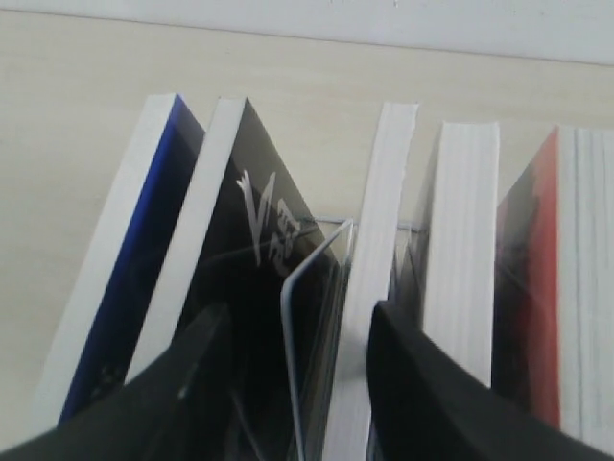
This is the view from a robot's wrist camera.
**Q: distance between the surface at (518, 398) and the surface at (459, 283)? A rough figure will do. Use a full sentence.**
The surface at (518, 398) and the surface at (459, 283) sit about 5cm from each other.

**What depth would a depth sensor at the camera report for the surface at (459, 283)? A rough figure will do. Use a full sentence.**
From where the picture was taken, the surface at (459, 283) is about 13cm away.

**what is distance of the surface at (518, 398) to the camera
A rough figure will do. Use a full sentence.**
The depth at the surface at (518, 398) is 14cm.

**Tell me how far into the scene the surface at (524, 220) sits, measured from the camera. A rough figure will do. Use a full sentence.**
The range from the camera to the surface at (524, 220) is 16cm.

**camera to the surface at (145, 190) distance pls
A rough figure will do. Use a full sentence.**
Along the camera's viewing axis, the surface at (145, 190) is 16cm out.

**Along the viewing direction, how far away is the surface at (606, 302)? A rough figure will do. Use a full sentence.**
From where the picture was taken, the surface at (606, 302) is about 12cm away.

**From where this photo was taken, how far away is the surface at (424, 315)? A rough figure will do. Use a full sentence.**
From where the picture was taken, the surface at (424, 315) is about 13cm away.

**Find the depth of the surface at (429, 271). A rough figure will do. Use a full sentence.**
The camera sees the surface at (429, 271) at a depth of 13cm.

